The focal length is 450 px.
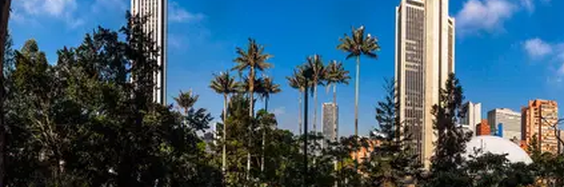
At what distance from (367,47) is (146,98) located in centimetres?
2884

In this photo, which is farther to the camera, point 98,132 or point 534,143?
point 534,143

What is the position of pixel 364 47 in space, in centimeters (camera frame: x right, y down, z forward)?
(813, -456, 4530)

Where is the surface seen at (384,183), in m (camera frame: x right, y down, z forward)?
(4.91, 4.34, 22.10)

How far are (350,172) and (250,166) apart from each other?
15564 mm

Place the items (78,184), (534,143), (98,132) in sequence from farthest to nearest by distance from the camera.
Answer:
(534,143) → (98,132) → (78,184)

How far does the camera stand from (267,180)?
30.3m

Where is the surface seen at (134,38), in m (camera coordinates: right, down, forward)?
(-7.19, -2.68, 21.30)

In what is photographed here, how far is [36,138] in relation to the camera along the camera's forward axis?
21752 millimetres

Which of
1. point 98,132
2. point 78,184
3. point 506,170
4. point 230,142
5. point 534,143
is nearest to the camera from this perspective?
point 78,184

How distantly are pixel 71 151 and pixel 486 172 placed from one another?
20912 mm

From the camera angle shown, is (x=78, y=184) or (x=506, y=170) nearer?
(x=78, y=184)

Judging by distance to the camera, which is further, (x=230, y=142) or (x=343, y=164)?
(x=230, y=142)

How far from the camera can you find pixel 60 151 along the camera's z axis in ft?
68.8

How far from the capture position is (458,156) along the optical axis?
75.2 ft

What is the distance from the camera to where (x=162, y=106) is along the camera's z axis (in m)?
22.1

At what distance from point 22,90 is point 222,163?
1891 centimetres

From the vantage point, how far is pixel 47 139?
21.0 meters

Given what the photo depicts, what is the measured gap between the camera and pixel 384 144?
23.3 m

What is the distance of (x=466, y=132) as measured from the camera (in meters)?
24.1

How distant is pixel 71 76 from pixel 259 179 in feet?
47.0

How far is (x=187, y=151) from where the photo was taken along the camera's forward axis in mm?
23293

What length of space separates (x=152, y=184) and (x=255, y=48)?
24835 mm
